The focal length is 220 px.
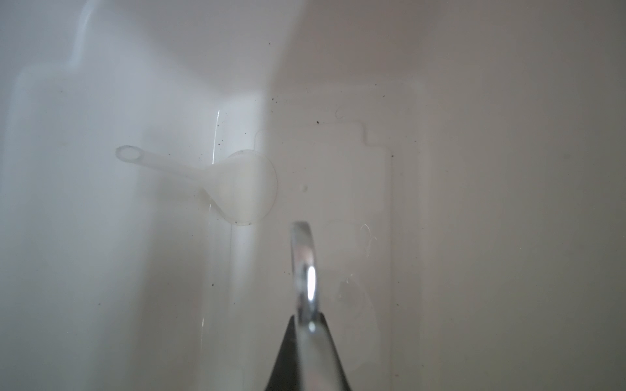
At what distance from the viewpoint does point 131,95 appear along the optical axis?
143mm

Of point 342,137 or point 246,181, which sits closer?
point 342,137

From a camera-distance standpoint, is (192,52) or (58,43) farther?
(192,52)

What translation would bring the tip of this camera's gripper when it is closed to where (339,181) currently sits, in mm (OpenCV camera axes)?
(27, -66, 81)

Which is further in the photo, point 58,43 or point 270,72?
point 270,72

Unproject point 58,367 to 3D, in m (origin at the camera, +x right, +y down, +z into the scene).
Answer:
(-0.126, 0.078, 0.110)

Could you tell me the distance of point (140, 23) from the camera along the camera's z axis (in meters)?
0.128

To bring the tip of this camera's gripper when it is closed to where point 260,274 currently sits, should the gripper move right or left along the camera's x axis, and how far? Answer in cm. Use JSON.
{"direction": "left", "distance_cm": 3.8}

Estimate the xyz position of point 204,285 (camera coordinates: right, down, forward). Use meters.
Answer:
(-0.090, 0.070, 0.195)

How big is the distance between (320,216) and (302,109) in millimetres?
88

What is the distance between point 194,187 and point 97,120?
0.240 ft

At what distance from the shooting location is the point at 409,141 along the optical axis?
163 millimetres

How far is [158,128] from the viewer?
0.522ft

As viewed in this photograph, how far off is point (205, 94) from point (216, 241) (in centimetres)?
11.9

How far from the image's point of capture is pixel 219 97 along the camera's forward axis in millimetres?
193

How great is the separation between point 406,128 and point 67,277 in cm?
22.4

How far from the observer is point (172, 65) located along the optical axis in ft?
0.503

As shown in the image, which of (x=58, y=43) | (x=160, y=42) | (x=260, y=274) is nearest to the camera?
(x=58, y=43)

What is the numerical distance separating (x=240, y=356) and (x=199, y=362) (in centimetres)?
3.9

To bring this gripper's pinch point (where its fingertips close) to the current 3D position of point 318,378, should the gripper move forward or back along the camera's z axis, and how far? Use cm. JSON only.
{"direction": "back", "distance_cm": 3.2}

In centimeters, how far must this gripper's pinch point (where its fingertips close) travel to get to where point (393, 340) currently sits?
9.8

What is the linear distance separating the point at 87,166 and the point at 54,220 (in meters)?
0.030

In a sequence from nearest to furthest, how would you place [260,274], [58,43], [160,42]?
[58,43] → [160,42] → [260,274]

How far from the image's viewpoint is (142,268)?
0.149 metres

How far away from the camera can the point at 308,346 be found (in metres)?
0.074

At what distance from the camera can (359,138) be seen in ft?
0.569

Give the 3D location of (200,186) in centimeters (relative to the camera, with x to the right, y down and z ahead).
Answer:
(-9.4, -1.2, 19.3)
